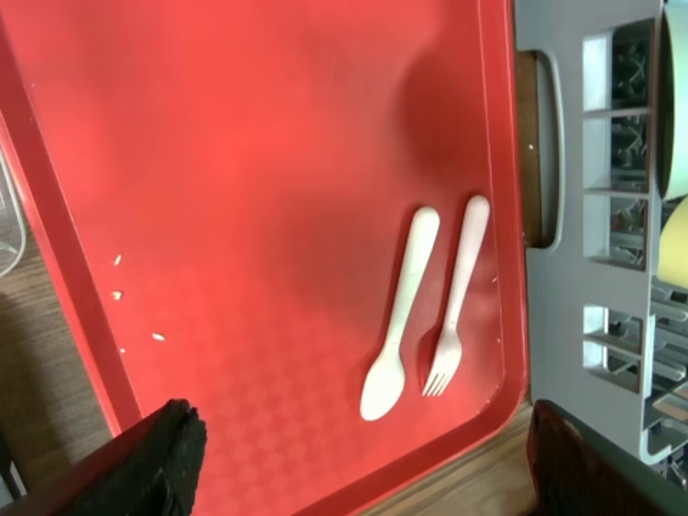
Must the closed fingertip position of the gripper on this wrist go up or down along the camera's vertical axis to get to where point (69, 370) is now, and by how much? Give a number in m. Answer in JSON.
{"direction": "down", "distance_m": 0.026}

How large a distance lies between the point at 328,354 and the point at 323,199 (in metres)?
0.10

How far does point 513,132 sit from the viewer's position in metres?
0.33

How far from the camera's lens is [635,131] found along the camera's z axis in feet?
0.92

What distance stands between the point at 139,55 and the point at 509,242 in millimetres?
274

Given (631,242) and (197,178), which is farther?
(631,242)

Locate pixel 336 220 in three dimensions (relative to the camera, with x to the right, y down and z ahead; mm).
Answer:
(-5, -24, 297)

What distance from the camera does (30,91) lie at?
220 mm

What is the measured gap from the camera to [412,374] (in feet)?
1.14

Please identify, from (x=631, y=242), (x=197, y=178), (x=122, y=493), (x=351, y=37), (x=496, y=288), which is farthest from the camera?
(x=496, y=288)

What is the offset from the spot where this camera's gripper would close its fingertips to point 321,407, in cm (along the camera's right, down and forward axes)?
(-1.9, 6.9, 22.5)

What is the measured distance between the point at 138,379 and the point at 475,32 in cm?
30.6

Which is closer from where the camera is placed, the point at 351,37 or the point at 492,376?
the point at 351,37

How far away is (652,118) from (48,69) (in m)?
0.32

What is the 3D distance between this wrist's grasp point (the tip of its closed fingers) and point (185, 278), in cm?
19.5

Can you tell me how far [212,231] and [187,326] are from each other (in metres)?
0.06

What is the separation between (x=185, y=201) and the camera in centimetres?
25.7

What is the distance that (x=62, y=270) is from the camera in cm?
22.8

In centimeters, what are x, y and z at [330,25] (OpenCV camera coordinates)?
(-0.8, -13.6, 27.1)

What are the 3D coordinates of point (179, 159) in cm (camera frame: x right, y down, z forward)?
(-8.7, -5.2, 25.2)

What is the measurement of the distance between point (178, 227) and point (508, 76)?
243 mm

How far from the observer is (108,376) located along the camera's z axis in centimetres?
25.1

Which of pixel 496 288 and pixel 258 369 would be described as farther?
pixel 496 288

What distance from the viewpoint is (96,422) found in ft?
0.86

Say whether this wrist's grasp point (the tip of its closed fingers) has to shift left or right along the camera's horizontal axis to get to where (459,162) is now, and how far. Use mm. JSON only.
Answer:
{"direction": "right", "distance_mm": 79}

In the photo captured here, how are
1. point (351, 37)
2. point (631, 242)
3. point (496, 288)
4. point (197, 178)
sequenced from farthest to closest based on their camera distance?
point (496, 288), point (631, 242), point (351, 37), point (197, 178)

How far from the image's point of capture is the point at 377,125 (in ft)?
0.97
